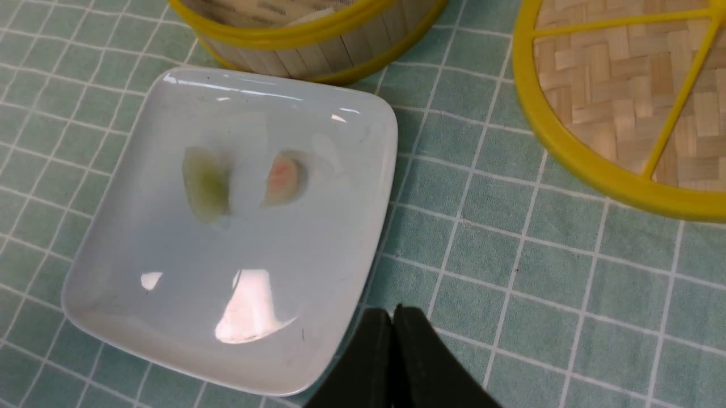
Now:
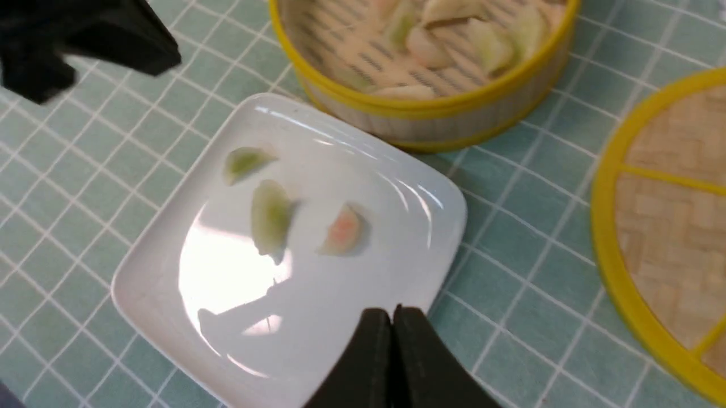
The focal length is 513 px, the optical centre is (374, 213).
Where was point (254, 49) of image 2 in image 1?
[157, 35]
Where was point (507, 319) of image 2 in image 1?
[463, 209]
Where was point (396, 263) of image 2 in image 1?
[341, 191]
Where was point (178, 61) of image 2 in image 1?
moved
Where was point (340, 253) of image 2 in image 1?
[283, 202]
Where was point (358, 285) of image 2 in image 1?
[310, 223]
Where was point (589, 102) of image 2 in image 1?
out of view
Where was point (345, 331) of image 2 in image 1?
[308, 271]
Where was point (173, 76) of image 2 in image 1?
[83, 86]
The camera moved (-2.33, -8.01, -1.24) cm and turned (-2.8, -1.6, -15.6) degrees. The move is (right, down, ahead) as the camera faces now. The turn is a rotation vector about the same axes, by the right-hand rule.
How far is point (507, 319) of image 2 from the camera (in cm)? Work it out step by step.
Match in image 1: (463, 209)
Lens distortion: small
Corrected for the turn = (463, 209) rotated by (2.8, 1.6, 15.6) degrees = (479, 210)
Parallax in y = 210 - 319 = -109 px
Pixels from centre = 210 - 213 = -3 px
Depth = (focal length · move down - pixels from centre · move ahead) / parallax = (513 · (-8.01) - (-3) · (-1.24)) / (-109) = (-4109.13 - 3.72) / (-109) = -4112.85 / (-109) = 37.7 cm
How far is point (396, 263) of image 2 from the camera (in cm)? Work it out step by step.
Match in image 1: (341, 191)
Lens distortion: small
Corrected for the turn = (341, 191) rotated by (2.8, 1.6, 15.6) degrees = (366, 160)
Parallax in y = 160 - 263 = -103 px
Pixels from centre = 160 - 213 = -53 px
Depth = (focal length · move down - pixels from centre · move ahead) / parallax = (513 · (-8.01) - (-53) · (-1.24)) / (-103) = (-4109.13 - 65.72) / (-103) = -4174.85 / (-103) = 40.5 cm
